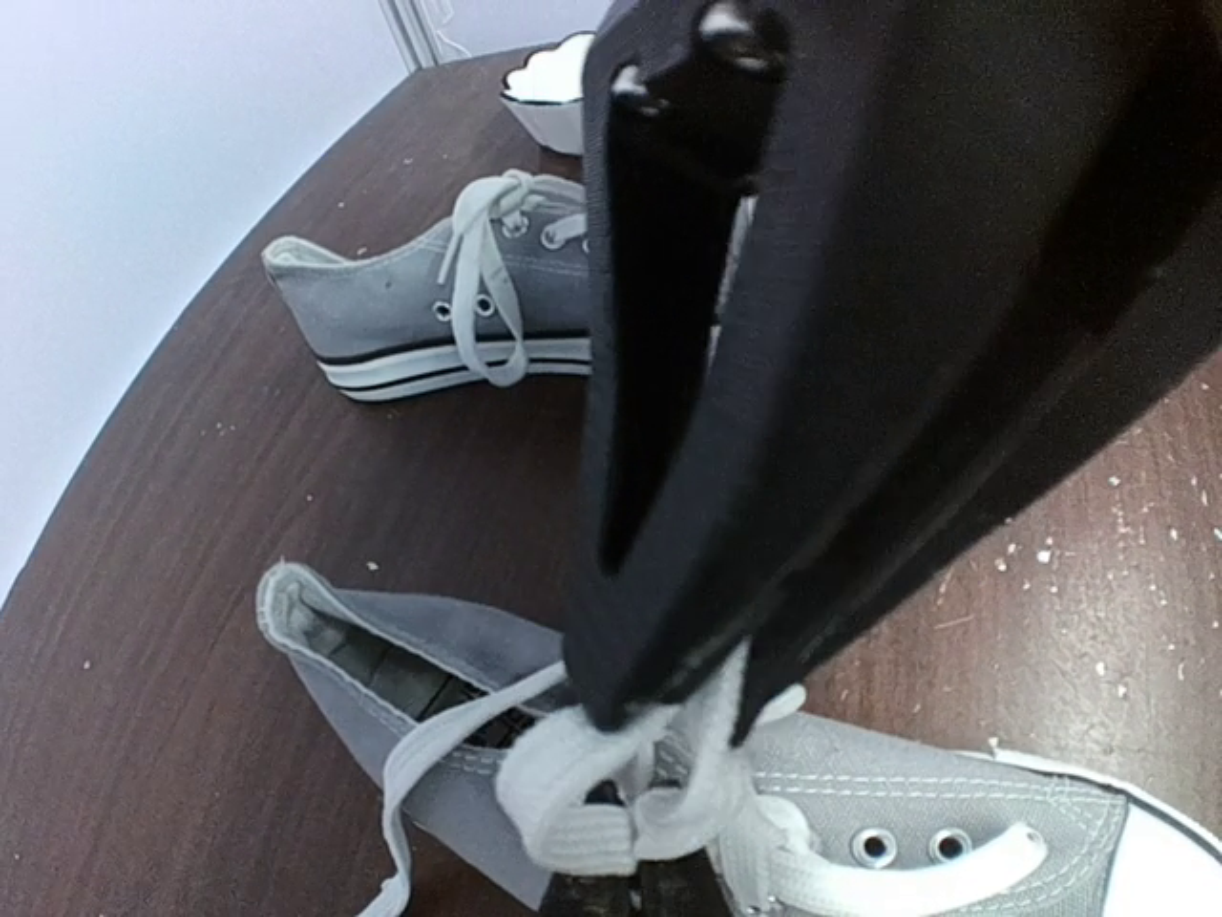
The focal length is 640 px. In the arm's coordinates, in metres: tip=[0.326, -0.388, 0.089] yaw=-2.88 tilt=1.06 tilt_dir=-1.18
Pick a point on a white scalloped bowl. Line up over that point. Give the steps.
White scalloped bowl: pixel (550, 79)
Where the gripper would land: (634, 810)
Offset right in the picture ~ -0.063 m
Offset up in the picture ~ 0.429 m
Picture right, in the arm's axes = (cos(yaw), sin(yaw)) = (cos(-2.88), sin(-2.88)) = (-0.966, -0.259)
Picture up, in the arm's axes = (-sin(yaw), cos(yaw)) = (0.259, -0.966)
Move = offset right * picture right + offset up * picture up = -0.063 * (-0.966, -0.259) + 0.429 * (0.259, -0.966) = (0.172, -0.398) m
Target = tip + move = (0.326, -0.388) + (0.172, -0.398) = (0.498, -0.786) m
Length of the move = sqrt(0.172**2 + (-0.398)**2) = 0.434 m
Lined up before moving (within 0.02 m)? 0.434 >= 0.02, so no
